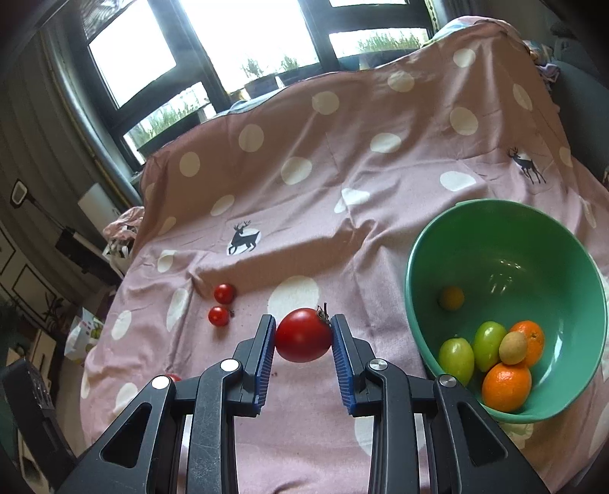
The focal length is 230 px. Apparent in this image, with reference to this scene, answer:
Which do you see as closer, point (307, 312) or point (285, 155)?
point (307, 312)

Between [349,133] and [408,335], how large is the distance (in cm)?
43.2

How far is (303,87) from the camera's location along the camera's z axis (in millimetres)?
456

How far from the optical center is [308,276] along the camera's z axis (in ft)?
0.98

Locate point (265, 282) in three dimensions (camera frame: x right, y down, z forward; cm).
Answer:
(-5.1, 2.9, 31.5)

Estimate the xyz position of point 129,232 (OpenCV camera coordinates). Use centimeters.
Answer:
(-55.1, -9.0, 58.9)

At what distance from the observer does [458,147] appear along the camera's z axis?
0.36 meters

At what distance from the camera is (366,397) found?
68mm

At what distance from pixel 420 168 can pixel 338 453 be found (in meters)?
0.44

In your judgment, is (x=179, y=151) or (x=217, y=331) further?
(x=179, y=151)

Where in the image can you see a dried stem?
[322, 315]

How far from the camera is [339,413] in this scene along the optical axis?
17.1 cm

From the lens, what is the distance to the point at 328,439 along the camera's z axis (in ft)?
0.52

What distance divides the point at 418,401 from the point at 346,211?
275mm

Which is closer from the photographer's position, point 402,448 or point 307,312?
point 402,448

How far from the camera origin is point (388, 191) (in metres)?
0.35

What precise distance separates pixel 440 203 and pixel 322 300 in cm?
20.6

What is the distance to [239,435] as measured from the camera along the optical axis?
18.2 cm
